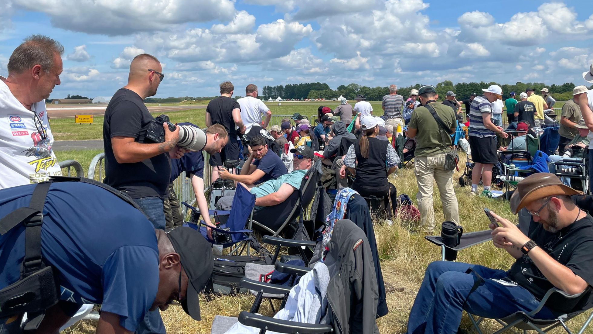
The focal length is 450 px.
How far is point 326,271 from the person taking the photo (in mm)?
2842

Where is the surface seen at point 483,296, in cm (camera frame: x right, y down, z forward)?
(117, 81, 284)

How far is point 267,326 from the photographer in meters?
2.47

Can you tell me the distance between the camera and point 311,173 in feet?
15.9

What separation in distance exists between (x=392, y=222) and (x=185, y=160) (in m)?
2.72

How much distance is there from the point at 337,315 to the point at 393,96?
9.89 metres

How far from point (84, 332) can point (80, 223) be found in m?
2.10

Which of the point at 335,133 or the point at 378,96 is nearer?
the point at 335,133

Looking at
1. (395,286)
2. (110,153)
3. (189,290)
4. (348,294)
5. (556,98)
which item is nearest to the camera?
(189,290)

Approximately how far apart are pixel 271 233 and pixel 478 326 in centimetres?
245

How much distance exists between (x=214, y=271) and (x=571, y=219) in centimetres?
280

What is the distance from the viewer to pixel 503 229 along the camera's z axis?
2704mm

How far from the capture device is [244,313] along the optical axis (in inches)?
98.3

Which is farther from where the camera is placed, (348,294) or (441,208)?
(441,208)

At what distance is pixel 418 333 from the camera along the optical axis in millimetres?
2975

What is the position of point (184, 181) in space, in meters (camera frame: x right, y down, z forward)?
(-1.49, 0.19, 6.01)

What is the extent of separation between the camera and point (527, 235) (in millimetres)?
3191

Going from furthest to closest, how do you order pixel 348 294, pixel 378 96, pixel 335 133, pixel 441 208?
pixel 378 96 > pixel 335 133 > pixel 441 208 > pixel 348 294

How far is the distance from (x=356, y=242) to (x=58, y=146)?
16.7 meters

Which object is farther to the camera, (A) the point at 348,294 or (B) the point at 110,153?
(B) the point at 110,153

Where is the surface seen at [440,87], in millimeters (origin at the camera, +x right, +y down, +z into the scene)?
(13020, -7197, 40883)

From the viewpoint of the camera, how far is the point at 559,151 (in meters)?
8.83

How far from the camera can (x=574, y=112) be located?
7.11 m
